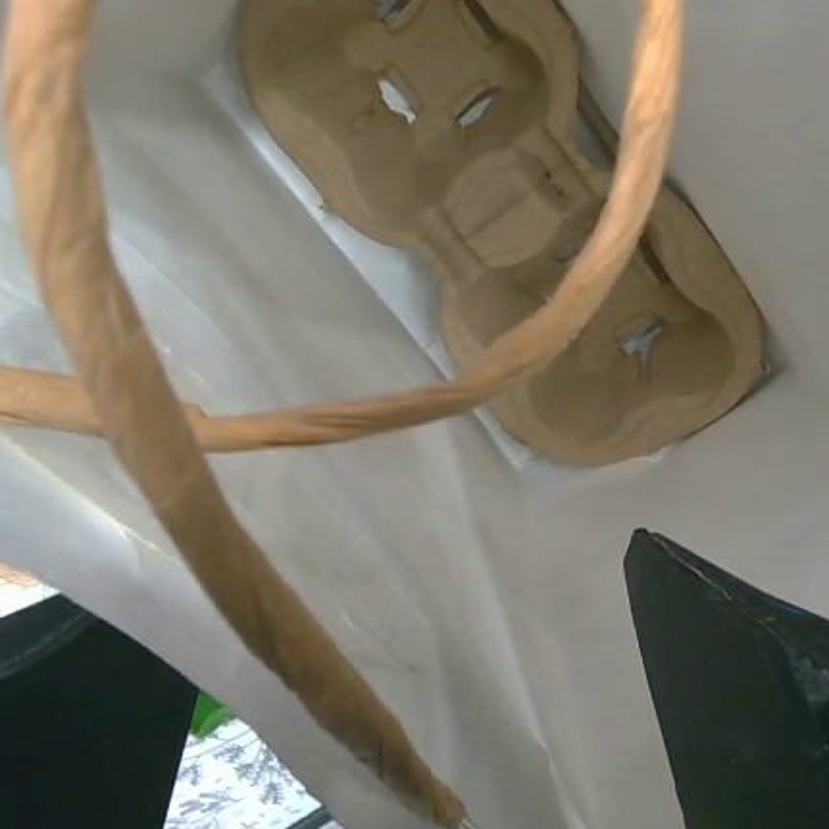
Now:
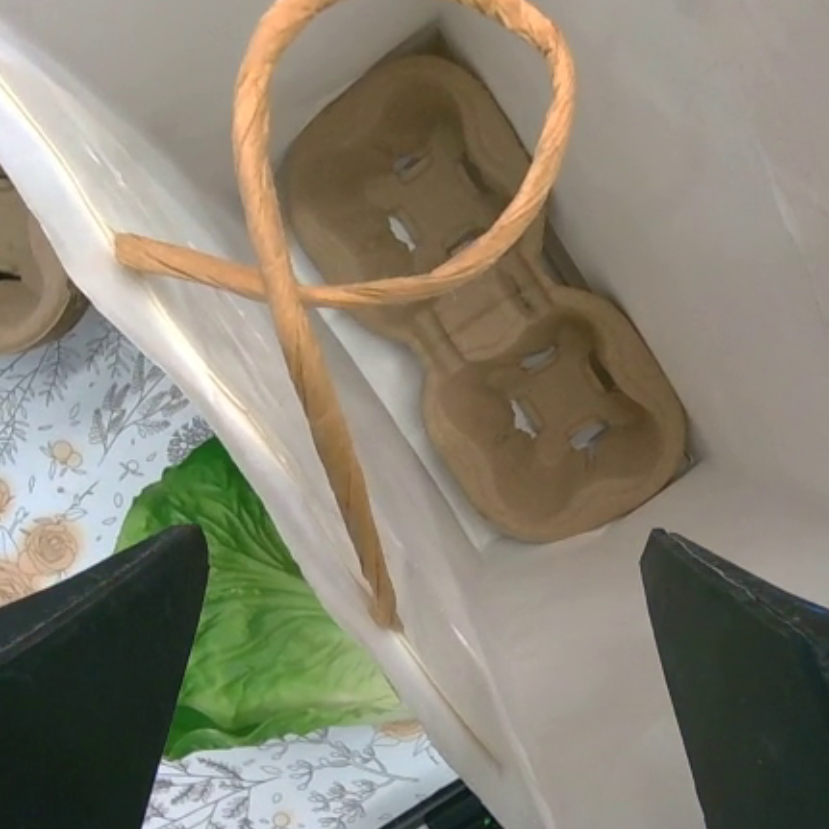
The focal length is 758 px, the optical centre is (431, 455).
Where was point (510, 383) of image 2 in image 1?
[543, 278]
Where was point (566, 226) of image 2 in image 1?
[605, 87]
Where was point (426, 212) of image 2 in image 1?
[424, 70]
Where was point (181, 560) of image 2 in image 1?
on the gripper
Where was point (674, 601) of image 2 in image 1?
on the gripper
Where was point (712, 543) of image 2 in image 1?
[800, 504]
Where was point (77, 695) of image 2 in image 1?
on the gripper
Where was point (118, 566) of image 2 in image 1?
on the gripper
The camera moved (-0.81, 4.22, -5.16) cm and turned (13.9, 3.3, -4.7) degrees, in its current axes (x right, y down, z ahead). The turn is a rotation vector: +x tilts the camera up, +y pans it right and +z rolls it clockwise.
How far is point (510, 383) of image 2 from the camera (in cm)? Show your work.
In image 1: (543, 278)
Lens distortion: small
Corrected for the turn = (543, 278) rotated by (-13.9, -3.3, 4.7) degrees = (503, 473)
Disparity in y = 473 - 383 = 90 px
Pixels from centre = 473 - 455 = 18 px
Depth = (focal length * move down - pixels from centre * move ahead) / disparity = (758 * 4.22 - 18 * (-5.16)) / 90 = (3198.76 - (-92.88)) / 90 = 3291.64 / 90 = 36.6 cm
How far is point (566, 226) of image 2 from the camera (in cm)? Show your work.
In image 1: (605, 87)
Lens distortion: small
Corrected for the turn = (605, 87) rotated by (-13.9, -3.3, 4.7) degrees = (567, 309)
Disparity in y = 309 - 226 = 83 px
Pixels from centre = 309 - 455 = -146 px
Depth = (focal length * move down - pixels from centre * move ahead) / disparity = (758 * 4.22 - (-146) * (-5.16)) / 83 = (3198.76 - 753.36) / 83 = 2445.4 / 83 = 29.5 cm
